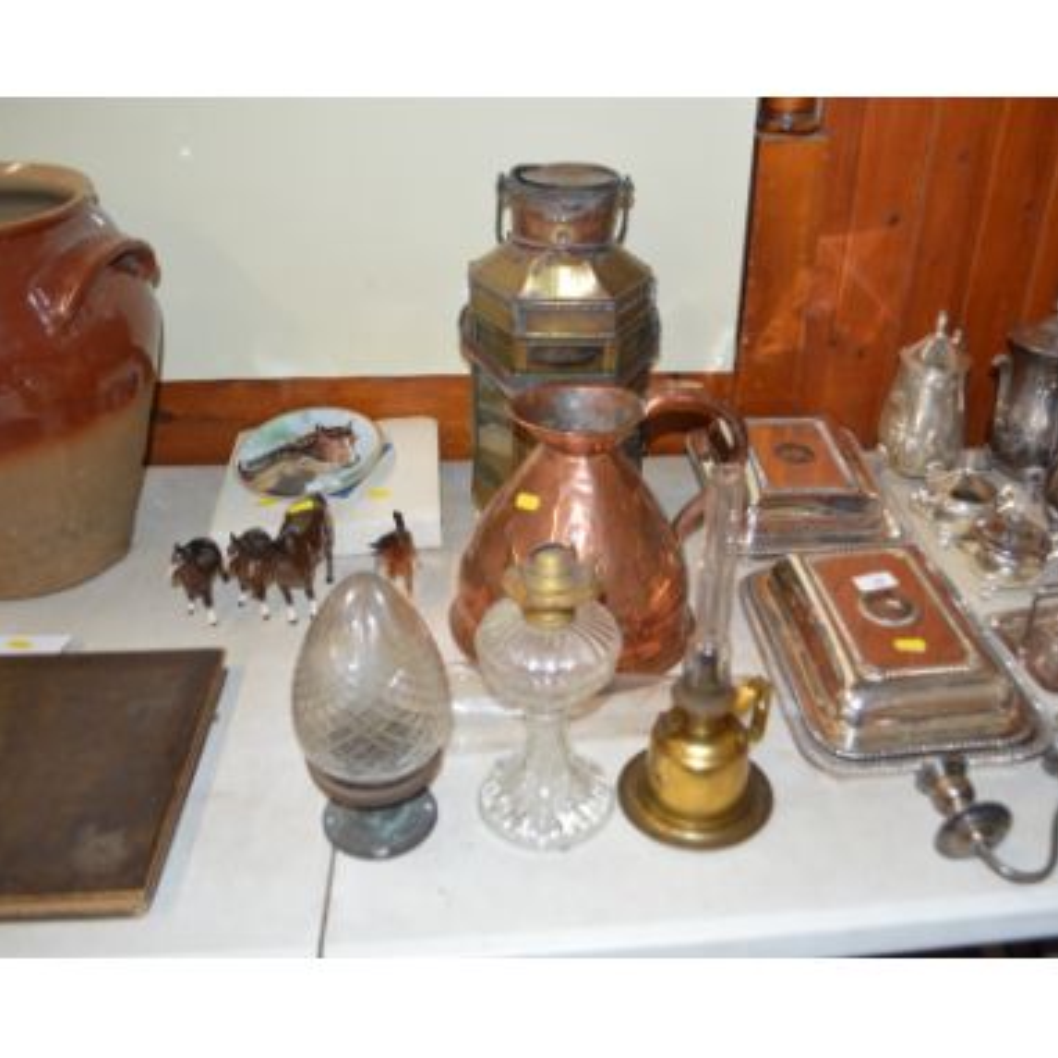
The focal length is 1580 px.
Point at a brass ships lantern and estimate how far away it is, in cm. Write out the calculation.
Pixel: (555, 303)
Edge pixels: (480, 505), (594, 167)
Apparent size = √((594 - 480)² + (505 - 167)²) = 357 px
Real size ≈ 35.7 cm
Depth = focal length × real size / apparent size = 1580 × 35.7 / 357 = 158.0 cm
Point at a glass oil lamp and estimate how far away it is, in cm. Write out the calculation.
Pixel: (707, 713)
Edge pixels: (693, 846), (732, 463)
Apparent size = √((732 - 693)² + (846 - 463)²) = 385 px
Real size ≈ 32.9 cm
Depth = focal length × real size / apparent size = 1580 × 32.9 / 385 = 135.0 cm
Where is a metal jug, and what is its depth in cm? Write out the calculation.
Pixel: (594, 513)
Edge pixels: (613, 386), (619, 668)
Apparent size = √((619 - 613)² + (668 - 386)²) = 282 px
Real size ≈ 26.0 cm
Depth = focal length × real size / apparent size = 1580 × 26.0 / 282 = 145.7 cm
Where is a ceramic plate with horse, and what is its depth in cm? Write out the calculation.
Pixel: (311, 452)
Edge pixels: (236, 466), (389, 441)
Apparent size = √((389 - 236)² + (466 - 441)²) = 155 px
Real size ≈ 16.7 cm
Depth = focal length × real size / apparent size = 1580 × 16.7 / 155 = 170.2 cm
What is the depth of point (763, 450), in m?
1.786
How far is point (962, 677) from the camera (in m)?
1.444
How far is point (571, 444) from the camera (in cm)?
141.9
